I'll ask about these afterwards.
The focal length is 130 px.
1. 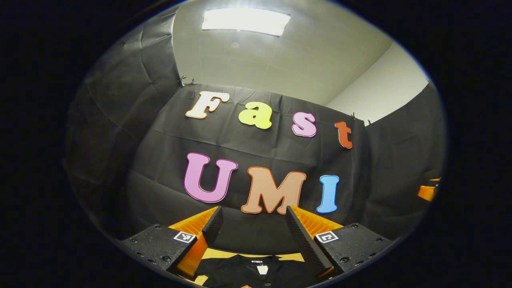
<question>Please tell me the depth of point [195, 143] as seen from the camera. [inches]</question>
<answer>26.7</answer>
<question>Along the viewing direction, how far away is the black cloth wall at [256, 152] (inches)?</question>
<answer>26.2</answer>
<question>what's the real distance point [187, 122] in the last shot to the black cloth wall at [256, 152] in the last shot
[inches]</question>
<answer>19.9</answer>
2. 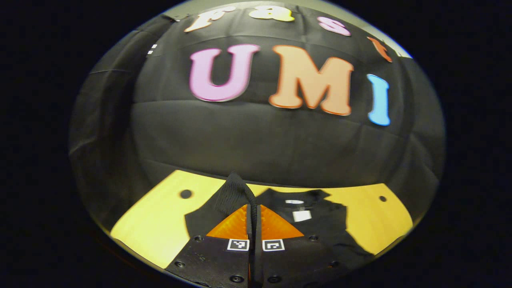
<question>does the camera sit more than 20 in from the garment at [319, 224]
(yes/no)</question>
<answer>No</answer>
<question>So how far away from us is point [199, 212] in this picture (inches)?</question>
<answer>10.5</answer>
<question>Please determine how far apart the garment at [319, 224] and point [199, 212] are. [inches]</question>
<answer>12.9</answer>
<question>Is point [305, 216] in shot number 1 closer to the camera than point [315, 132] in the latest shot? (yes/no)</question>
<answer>Yes</answer>
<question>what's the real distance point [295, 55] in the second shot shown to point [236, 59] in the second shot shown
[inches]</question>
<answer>8.5</answer>
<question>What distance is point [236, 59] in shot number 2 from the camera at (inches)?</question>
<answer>14.3</answer>
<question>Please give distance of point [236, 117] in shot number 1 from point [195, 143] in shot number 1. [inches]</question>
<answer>12.4</answer>
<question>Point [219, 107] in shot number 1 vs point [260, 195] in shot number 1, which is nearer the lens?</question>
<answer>point [260, 195] in shot number 1</answer>
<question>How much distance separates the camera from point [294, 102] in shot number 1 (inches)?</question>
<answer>33.0</answer>
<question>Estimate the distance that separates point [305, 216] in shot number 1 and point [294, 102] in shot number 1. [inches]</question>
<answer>34.5</answer>
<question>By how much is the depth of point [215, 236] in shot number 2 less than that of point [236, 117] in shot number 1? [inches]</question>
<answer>28.1</answer>
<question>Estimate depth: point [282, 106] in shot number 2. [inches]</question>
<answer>15.9</answer>
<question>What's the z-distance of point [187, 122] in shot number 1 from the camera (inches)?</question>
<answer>29.1</answer>
